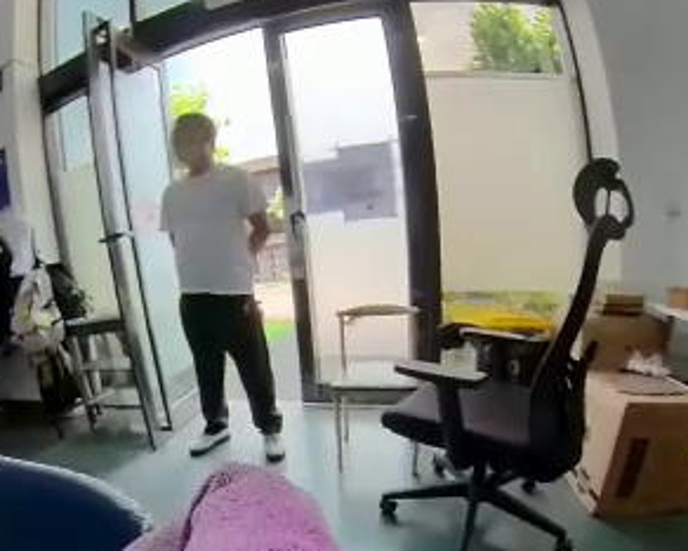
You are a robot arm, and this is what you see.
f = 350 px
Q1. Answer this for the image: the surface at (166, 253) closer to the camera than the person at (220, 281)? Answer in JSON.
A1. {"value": false}

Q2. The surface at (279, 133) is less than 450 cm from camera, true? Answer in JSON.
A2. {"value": true}

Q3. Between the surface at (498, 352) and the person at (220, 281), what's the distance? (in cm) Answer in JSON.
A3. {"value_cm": 117.2}

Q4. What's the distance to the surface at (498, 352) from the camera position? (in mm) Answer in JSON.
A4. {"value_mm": 1338}

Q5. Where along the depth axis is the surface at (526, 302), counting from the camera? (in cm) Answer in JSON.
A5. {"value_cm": 206.7}

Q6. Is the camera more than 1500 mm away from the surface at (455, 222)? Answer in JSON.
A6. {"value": true}

